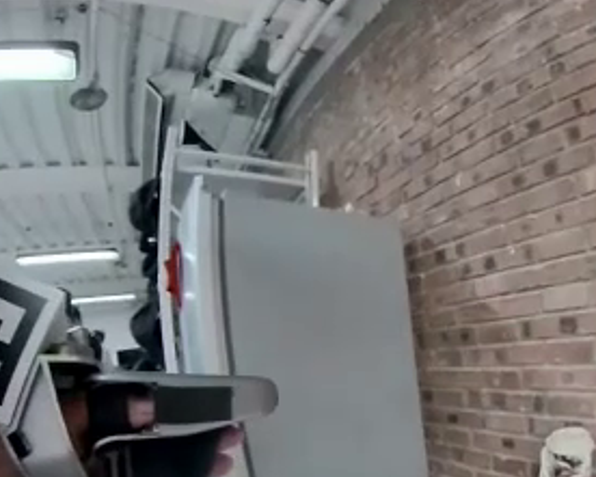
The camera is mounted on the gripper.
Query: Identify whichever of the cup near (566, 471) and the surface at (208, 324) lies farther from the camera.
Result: The surface at (208, 324).
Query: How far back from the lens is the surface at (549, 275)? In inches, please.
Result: Approx. 21.2 inches.
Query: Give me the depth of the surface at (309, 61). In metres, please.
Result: Approx. 1.961 metres.
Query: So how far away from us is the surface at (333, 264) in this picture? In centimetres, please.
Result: Approx. 79.6 centimetres.
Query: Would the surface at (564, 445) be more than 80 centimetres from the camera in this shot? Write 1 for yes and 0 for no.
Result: 0
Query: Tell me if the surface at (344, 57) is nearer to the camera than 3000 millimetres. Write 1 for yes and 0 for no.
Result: 1
